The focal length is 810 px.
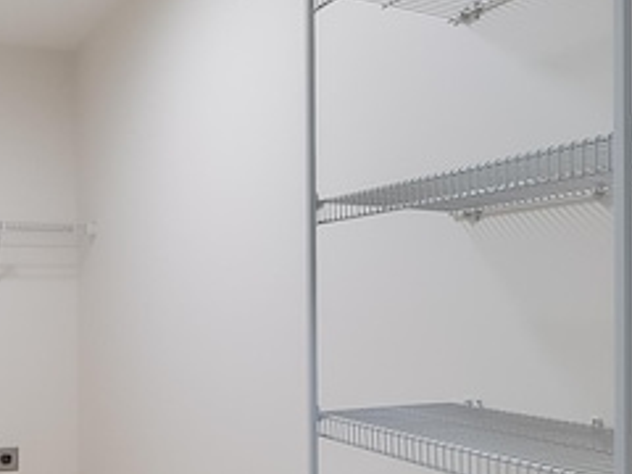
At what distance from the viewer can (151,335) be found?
291cm

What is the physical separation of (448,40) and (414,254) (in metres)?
0.40

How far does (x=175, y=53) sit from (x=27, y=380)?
5.60 feet

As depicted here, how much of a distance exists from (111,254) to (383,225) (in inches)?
72.4

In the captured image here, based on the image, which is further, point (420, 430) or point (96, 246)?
point (96, 246)

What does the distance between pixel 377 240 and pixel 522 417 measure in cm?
52

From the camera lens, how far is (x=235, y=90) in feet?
7.75

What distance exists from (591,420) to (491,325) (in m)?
0.25

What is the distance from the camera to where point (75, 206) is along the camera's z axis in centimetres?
371

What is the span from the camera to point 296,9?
6.83 ft

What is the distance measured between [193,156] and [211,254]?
0.35 m

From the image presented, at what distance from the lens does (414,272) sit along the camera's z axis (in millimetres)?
1668

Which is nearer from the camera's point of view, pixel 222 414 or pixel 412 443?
pixel 412 443

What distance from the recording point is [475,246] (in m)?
1.53

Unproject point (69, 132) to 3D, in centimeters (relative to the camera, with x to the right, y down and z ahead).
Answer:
(-116, -48, 375)

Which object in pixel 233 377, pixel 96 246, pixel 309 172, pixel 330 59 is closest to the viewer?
pixel 309 172

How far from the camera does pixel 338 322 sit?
6.15 feet

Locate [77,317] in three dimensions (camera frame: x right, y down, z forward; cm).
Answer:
(-113, 38, 368)

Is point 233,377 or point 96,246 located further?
point 96,246

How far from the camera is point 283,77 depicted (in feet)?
7.02

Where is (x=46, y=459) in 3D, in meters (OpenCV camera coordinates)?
(-1.27, 1.04, 3.56)

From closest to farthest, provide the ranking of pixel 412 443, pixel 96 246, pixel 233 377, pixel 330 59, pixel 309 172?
pixel 412 443 < pixel 309 172 < pixel 330 59 < pixel 233 377 < pixel 96 246

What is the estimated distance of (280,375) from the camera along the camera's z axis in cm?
209
